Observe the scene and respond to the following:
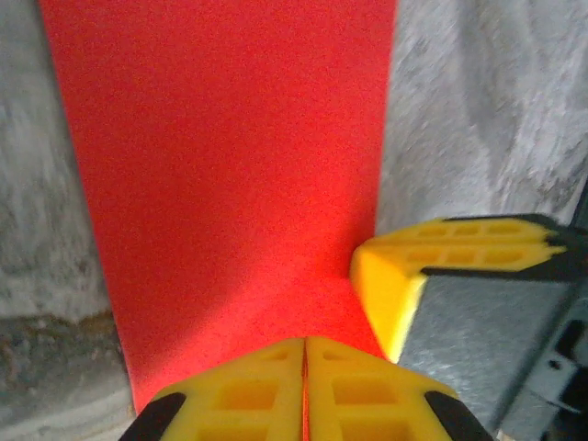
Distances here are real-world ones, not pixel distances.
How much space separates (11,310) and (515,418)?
13.4 cm

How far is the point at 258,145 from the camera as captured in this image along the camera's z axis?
9.5 cm

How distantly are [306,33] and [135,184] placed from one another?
58mm

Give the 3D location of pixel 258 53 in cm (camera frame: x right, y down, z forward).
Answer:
(-1.0, -4.0, 8.7)

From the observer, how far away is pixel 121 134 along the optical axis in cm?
7.2

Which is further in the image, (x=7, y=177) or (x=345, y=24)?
(x=345, y=24)

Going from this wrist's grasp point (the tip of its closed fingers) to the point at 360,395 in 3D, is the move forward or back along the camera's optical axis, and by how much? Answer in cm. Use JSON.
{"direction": "back", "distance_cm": 2.1}

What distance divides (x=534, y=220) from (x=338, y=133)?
78mm

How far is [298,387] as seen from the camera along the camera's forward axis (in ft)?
0.21

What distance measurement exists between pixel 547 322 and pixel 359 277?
60 millimetres

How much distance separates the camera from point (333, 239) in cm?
12.8

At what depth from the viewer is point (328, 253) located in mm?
129

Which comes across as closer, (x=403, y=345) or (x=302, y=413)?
(x=302, y=413)

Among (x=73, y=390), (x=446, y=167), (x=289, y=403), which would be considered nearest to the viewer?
(x=289, y=403)

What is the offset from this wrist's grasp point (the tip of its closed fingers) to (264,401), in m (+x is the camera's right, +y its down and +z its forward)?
(-0.008, 0.001, -0.022)

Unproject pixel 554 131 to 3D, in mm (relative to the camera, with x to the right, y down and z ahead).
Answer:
(197, -68, 274)

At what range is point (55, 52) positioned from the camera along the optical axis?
0.06 metres

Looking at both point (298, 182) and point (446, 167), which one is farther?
point (446, 167)

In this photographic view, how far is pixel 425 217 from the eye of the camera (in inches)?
6.76

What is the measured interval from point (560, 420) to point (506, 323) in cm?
3.7

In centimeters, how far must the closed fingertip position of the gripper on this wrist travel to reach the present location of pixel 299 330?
3.8

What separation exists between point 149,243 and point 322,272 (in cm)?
6.5

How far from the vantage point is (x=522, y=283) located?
91 mm

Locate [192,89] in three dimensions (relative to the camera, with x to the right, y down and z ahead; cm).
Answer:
(-2.3, -2.9, 7.9)

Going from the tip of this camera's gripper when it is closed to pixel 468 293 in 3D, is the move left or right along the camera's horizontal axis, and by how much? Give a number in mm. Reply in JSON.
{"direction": "right", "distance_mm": 45}

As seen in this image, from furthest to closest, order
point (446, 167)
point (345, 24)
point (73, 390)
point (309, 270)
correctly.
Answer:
point (446, 167) > point (309, 270) > point (345, 24) > point (73, 390)

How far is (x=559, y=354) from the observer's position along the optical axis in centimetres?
9.7
